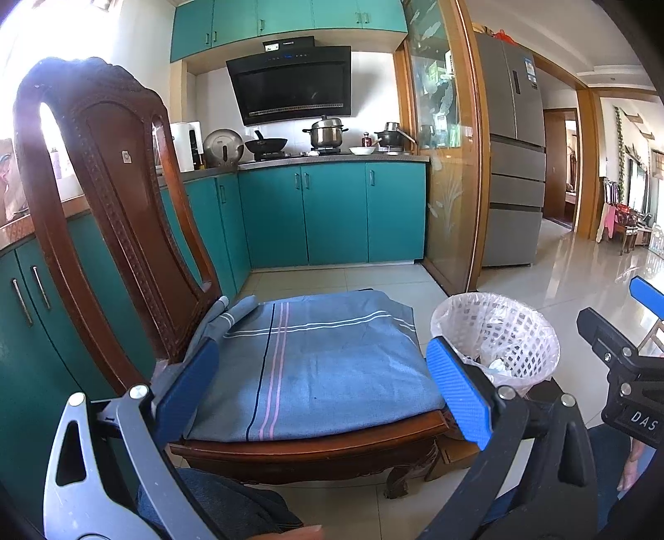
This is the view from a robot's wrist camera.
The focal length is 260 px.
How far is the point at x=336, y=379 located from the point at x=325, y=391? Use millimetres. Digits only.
31
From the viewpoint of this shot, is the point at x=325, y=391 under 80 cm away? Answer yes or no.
Yes
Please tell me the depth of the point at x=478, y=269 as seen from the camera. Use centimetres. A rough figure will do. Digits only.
137
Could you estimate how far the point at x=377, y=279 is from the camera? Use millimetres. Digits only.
1654
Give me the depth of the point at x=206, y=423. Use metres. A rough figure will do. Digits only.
0.30
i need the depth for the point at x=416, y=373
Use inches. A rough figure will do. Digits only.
14
